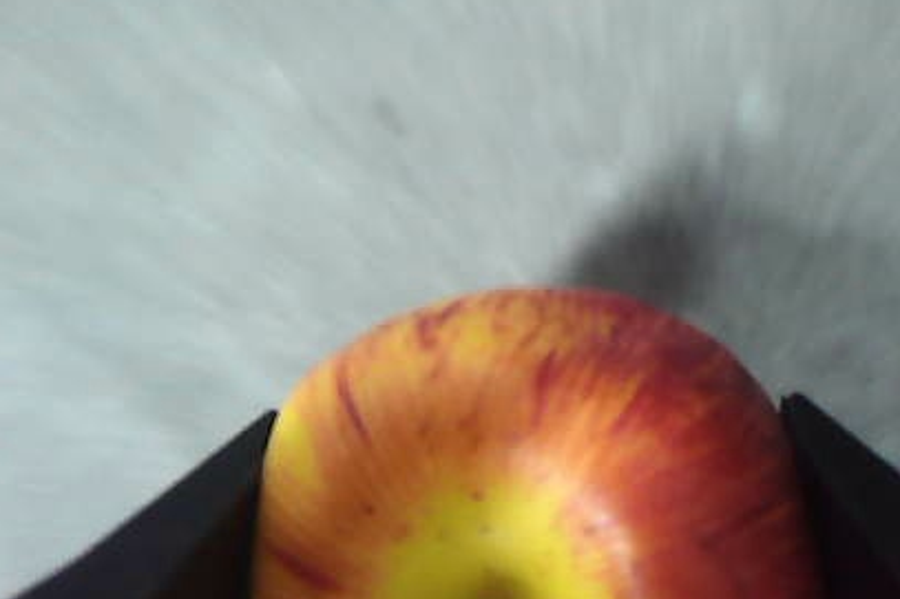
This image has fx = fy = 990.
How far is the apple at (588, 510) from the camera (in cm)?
9.6
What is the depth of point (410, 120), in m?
0.190
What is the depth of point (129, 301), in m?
0.200
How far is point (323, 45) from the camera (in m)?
0.193
